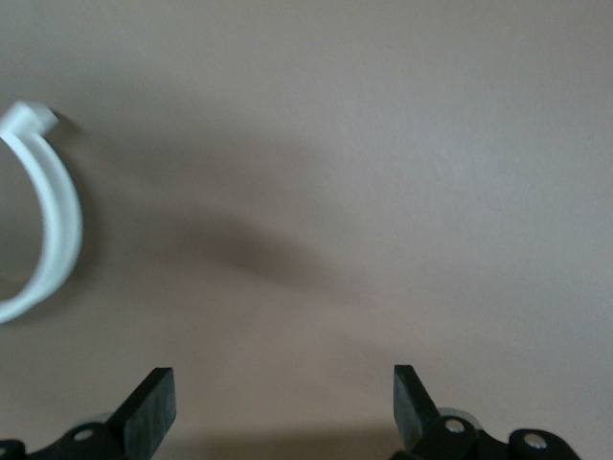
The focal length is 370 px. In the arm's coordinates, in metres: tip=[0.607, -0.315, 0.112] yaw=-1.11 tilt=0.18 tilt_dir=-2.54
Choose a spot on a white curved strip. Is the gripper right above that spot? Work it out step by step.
White curved strip: at (26, 122)
Where the gripper would land: (291, 275)
Gap right in the image ≈ -0.160 m
Gap up in the image ≈ 0.113 m
Image right, in the arm's axes = (cos(yaw), sin(yaw)) = (cos(-1.11), sin(-1.11)) = (0.445, -0.896)
Image up, in the arm's axes = (-sin(yaw), cos(yaw)) = (0.896, 0.445)
Move = gap right × image right + gap up × image up = -0.160 × (0.445, -0.896) + 0.113 × (0.896, 0.445) = (0.030, 0.194) m
New position = tip + move = (0.607, -0.315) + (0.030, 0.194) = (0.637, -0.121) m
Length of the move = √(0.030² + 0.194²) = 0.196 m
Lined up (within 0.02 m)? 0.196 ≥ 0.02, so no
